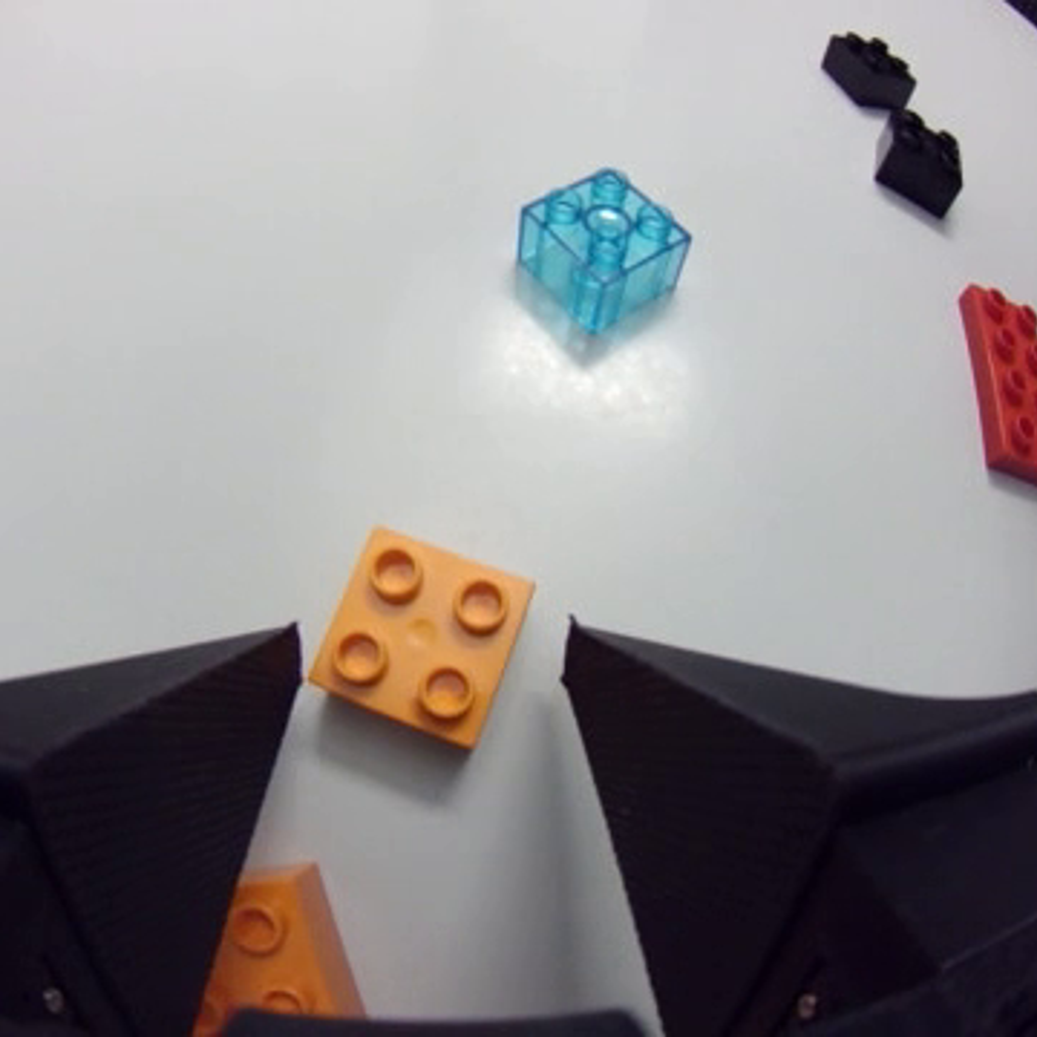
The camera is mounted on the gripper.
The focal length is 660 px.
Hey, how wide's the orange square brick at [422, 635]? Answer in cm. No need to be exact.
3 centimeters
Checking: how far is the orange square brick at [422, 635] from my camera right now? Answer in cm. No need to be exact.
11 centimeters
